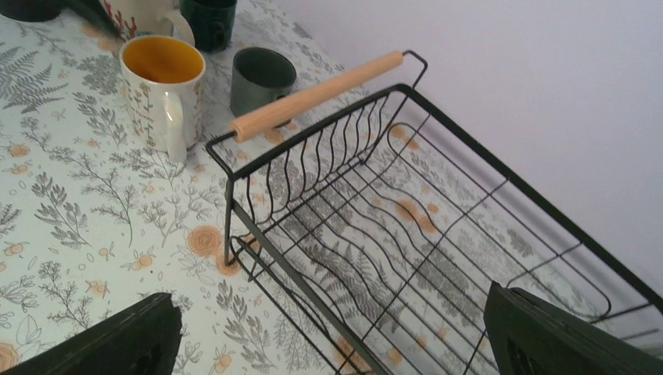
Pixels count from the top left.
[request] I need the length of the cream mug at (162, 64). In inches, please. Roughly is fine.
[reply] Taking its longest dimension, the cream mug at (162, 64) measures about 6 in.
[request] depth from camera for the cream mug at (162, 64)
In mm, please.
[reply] The distance between the lens and the cream mug at (162, 64) is 417 mm.
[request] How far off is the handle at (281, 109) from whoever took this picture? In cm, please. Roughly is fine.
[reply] From the viewpoint of this photo, the handle at (281, 109) is 28 cm away.
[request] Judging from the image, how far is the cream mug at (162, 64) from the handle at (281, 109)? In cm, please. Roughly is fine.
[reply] The cream mug at (162, 64) and the handle at (281, 109) are 24 cm apart.
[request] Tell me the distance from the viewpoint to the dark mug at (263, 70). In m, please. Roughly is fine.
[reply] The dark mug at (263, 70) has a depth from the camera of 0.52 m.
